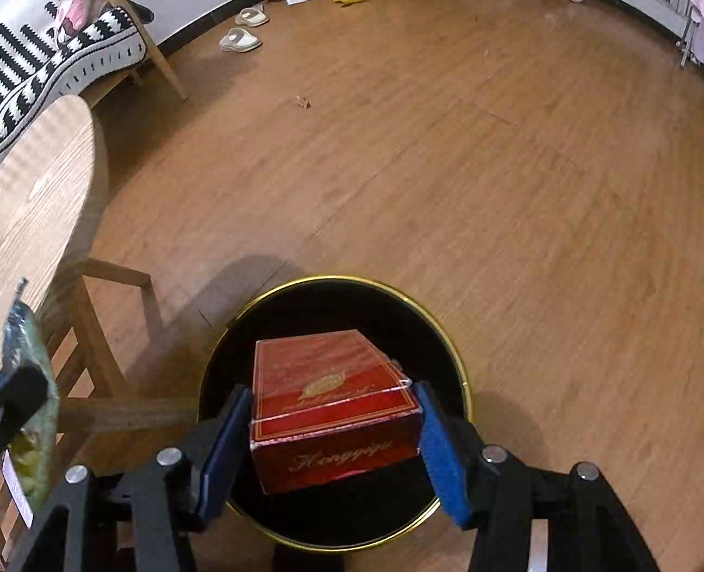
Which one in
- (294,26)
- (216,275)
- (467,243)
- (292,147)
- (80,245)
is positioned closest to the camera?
(80,245)

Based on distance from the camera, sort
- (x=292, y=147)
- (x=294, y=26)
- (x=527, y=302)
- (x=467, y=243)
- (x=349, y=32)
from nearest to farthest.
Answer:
(x=527, y=302) < (x=467, y=243) < (x=292, y=147) < (x=349, y=32) < (x=294, y=26)

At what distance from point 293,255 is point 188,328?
0.26 m

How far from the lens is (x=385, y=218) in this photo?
0.63 meters

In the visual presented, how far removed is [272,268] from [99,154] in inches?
18.03

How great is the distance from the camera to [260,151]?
767 millimetres

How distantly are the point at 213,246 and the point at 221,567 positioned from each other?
664 millimetres

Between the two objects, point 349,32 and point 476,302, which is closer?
point 476,302

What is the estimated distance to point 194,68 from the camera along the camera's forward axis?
111.0 centimetres

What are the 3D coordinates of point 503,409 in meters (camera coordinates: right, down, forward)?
(0.243, 0.189, 0.462)

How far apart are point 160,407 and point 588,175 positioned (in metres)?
0.96

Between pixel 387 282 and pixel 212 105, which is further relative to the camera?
pixel 212 105

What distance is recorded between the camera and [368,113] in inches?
29.97

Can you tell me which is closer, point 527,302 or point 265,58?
point 527,302

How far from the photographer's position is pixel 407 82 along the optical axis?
80.1 centimetres

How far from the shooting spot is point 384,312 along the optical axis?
31.2cm

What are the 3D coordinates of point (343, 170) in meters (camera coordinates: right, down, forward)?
(-0.015, -0.251, 0.693)

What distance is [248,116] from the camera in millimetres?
846

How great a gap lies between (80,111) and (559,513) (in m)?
0.43

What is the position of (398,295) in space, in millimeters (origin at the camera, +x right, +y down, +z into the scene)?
(40, 8, 285)

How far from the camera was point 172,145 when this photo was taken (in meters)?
0.87

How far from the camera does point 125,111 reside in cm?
110.8

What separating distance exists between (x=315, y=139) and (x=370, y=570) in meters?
0.89
